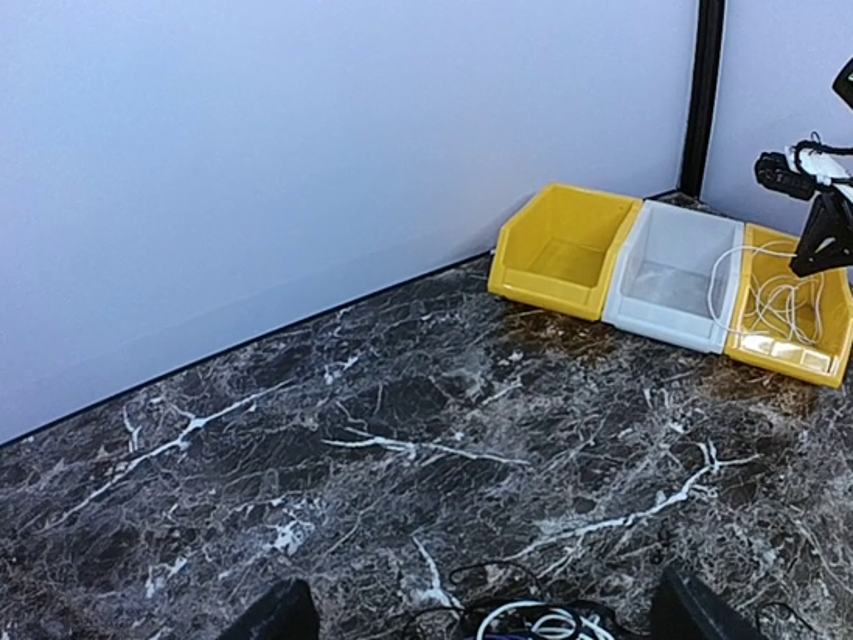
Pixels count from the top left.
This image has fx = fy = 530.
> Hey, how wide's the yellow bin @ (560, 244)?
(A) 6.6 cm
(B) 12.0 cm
B
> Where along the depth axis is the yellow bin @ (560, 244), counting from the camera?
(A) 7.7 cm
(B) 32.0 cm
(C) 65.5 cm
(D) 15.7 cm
C
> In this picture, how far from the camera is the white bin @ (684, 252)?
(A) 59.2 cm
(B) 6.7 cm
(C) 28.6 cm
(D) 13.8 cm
A
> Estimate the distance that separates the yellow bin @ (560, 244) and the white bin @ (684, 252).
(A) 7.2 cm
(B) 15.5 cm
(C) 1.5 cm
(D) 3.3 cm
B
